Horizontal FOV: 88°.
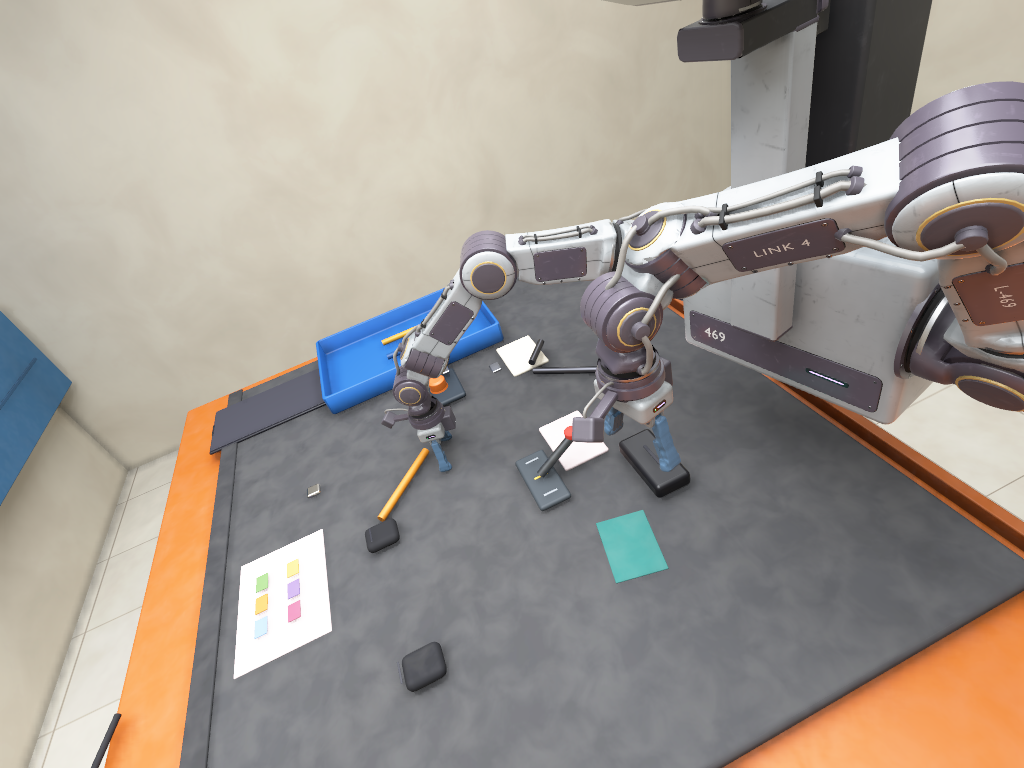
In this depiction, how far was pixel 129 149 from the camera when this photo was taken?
2019mm

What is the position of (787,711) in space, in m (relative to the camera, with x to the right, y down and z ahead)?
(0.316, 0.376, 0.610)

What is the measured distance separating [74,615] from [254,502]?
1.543 m

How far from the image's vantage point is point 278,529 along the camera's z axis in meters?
1.042

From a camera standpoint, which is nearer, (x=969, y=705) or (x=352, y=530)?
(x=969, y=705)

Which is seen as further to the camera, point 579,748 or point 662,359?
point 579,748

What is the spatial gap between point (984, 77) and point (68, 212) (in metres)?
3.279

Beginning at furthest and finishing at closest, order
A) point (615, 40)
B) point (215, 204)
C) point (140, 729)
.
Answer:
point (615, 40) > point (215, 204) > point (140, 729)

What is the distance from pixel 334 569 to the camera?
93.2 cm

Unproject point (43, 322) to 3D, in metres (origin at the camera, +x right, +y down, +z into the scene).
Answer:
(-1.954, -0.256, 2.218)

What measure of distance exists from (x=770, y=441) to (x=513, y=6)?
2164mm

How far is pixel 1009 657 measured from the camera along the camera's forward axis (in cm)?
61.7

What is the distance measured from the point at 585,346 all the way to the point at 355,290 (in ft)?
5.575

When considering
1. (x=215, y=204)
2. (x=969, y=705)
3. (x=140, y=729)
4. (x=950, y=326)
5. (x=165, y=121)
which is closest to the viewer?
(x=950, y=326)

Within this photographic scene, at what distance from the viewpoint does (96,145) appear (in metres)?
1.979

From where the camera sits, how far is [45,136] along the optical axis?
1.916m

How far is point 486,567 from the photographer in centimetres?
85.7

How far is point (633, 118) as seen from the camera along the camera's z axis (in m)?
2.642

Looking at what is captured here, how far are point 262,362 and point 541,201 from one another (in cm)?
161.2

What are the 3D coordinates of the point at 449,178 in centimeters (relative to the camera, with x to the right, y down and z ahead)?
(-29.2, -96.0, 248.4)

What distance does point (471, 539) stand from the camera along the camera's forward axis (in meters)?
0.906

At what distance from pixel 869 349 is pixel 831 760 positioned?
455 mm

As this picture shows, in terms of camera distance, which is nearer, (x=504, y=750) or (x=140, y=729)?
(x=504, y=750)
